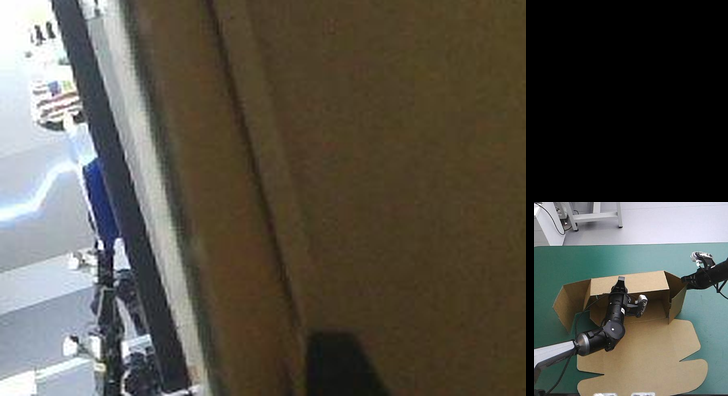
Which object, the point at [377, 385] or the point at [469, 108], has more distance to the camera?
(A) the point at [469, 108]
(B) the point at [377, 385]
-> (A) the point at [469, 108]
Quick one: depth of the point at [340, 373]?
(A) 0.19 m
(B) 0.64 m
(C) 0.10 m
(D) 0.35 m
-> (C) 0.10 m
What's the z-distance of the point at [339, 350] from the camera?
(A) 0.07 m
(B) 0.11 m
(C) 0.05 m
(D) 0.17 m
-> (B) 0.11 m
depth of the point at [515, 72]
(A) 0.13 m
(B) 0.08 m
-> (A) 0.13 m
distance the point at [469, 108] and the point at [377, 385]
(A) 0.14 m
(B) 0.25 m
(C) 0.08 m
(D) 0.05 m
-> (D) 0.05 m
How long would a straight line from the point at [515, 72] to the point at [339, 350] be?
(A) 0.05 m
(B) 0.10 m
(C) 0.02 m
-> (A) 0.05 m
